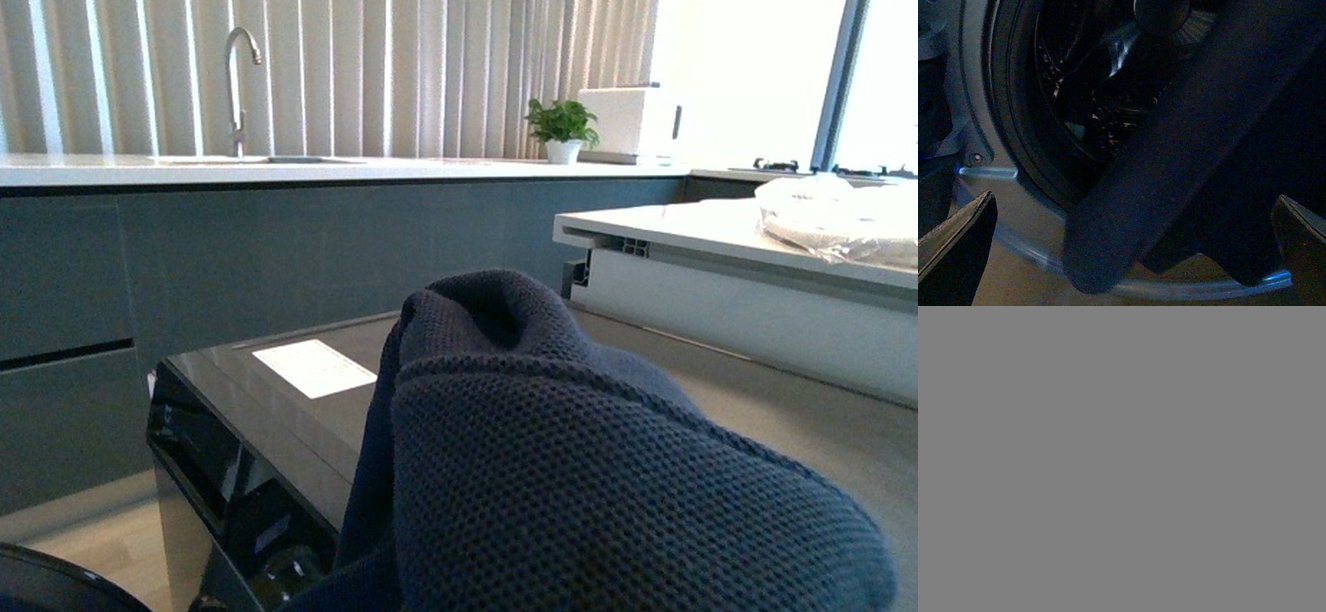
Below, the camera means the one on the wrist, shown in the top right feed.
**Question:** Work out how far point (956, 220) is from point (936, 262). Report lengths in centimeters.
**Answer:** Somewhere around 1.3 cm.

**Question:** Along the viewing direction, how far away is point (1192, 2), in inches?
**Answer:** It's 25.8 in away.

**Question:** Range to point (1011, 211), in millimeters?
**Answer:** Roughly 343 mm from the viewpoint.

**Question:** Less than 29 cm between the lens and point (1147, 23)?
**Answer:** Nope.

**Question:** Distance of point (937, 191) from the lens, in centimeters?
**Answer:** It's roughly 27.0 cm from the lens.

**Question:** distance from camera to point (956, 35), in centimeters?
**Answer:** It's roughly 24.1 cm from the lens.

